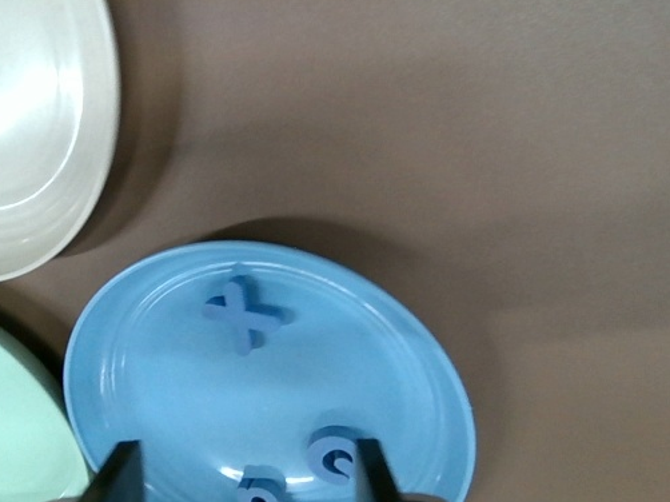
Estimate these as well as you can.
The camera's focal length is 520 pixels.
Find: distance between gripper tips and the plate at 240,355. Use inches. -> 3.4 inches.
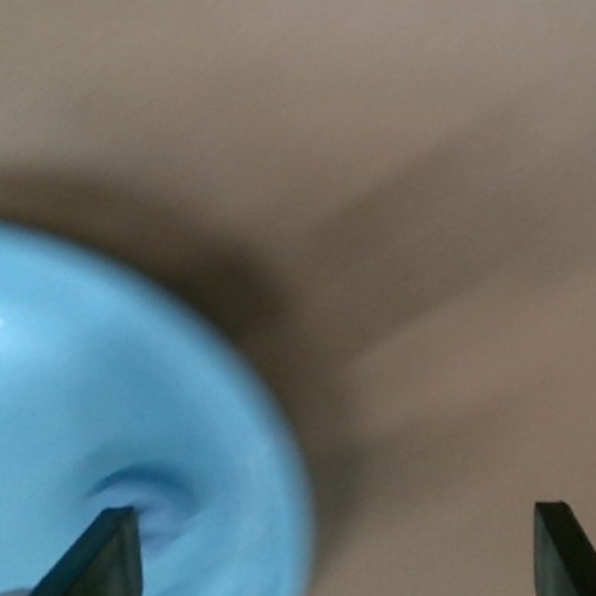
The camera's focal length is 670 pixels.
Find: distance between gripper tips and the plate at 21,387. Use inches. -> 4.4 inches.
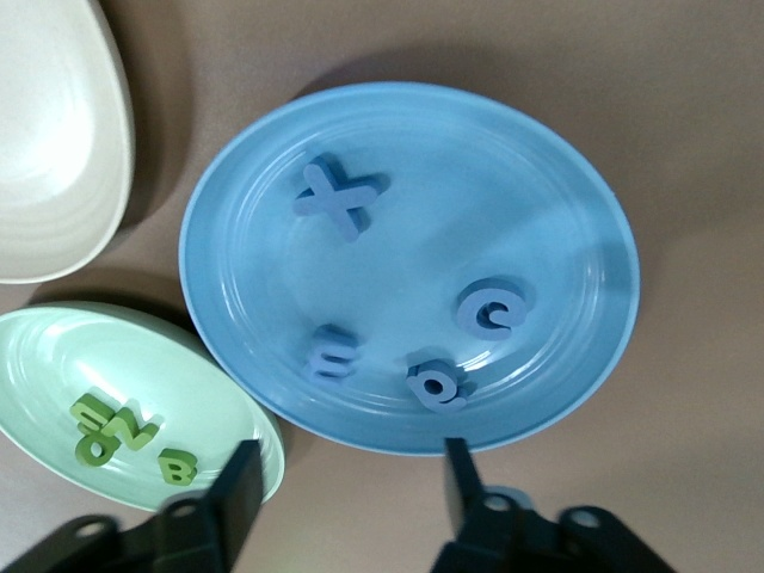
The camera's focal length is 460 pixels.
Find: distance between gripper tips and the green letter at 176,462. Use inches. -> 8.8 inches.
